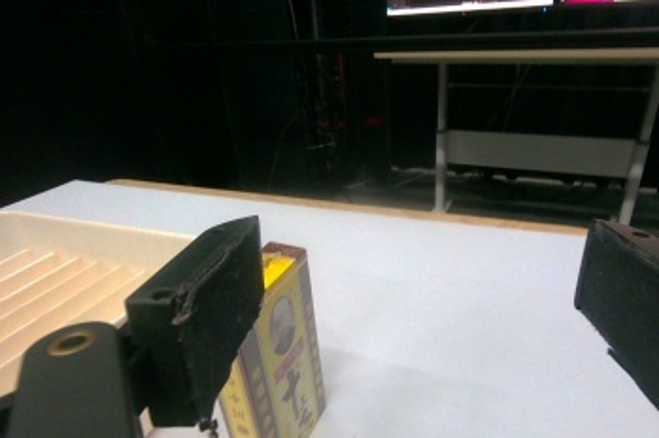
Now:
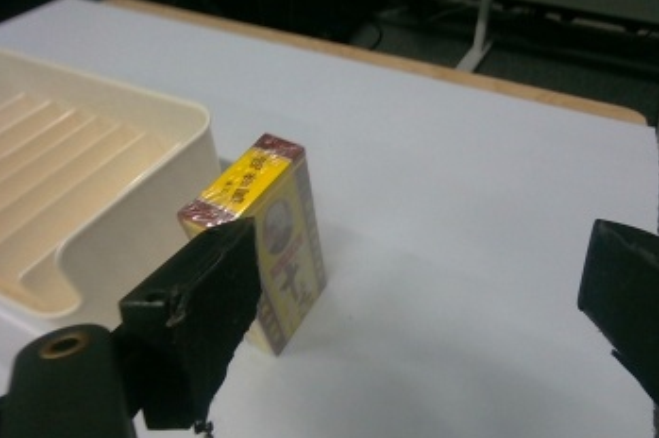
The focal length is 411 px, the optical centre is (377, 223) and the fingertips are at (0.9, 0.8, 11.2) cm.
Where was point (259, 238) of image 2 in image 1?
[266, 332]
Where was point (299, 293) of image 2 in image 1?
[300, 410]
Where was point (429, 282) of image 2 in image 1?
[431, 393]
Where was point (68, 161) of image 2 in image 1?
[67, 299]
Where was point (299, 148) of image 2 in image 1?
[301, 250]
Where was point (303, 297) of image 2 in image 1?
[303, 416]
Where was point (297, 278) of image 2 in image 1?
[298, 390]
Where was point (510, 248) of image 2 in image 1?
[503, 352]
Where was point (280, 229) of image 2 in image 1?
[284, 327]
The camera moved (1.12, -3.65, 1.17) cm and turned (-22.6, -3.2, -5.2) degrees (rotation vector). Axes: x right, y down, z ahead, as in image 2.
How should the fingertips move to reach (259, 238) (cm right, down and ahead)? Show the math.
In image 1: (266, 332)
Lens distortion: small
Without the rotation = (266, 332) rotated by (22.6, 3.2, 5.2) degrees = (291, 158)
Shift in y = 158 - 238 = -80 px
Pixels from centre = 158 - 223 = -65 px
Depth = (focal length * move down - pixels from centre * move ahead) / shift = (411 * (-3.65) - (-65) * 1.17) / (-80) = (-1500.15 - (-76.05)) / (-80) = -1424.1 / (-80) = 17.8 cm
Right of the camera = (x - centre x) * depth / focal length = (259 - 377) * 17.8 / 411 = -5.1 cm
Down from the camera = (y - centre y) * depth / focal length = (238 - 223) * 17.8 / 411 = 0.6 cm
From the fingertips = (right, down, depth) - fingertips = (-5.1, 0.6, 17.8) - (0.9, 0.8, 11.2) = (-6.0, -0.2, 6.6) cm
Is that point where the fingertips would close? no
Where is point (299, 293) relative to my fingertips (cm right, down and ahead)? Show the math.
In image 1: (300, 410)
Lens distortion: small
Without the rotation = (300, 410) rotated by (22.6, 3.2, 5.2) degrees = (321, 230)
Shift in y = 230 - 293 = -63 px
Pixels from centre = 230 - 223 = 7 px
Depth = (focal length * move down - pixels from centre * move ahead) / shift = (411 * (-3.65) - 7 * 1.17) / (-63) = (-1500.15 - 8.19) / (-63) = -1508.34 / (-63) = 23.9 cm
Right of the camera = (x - centre x) * depth / focal length = (299 - 377) * 23.9 / 411 = -4.5 cm
Down from the camera = (y - centre y) * depth / focal length = (293 - 223) * 23.9 / 411 = 4.1 cm
From the fingertips = (right, down, depth) - fingertips = (-4.5, 4.1, 23.9) - (0.9, 0.8, 11.2) = (-5.4, 3.3, 12.7) cm
Is that point where the fingertips would close? no
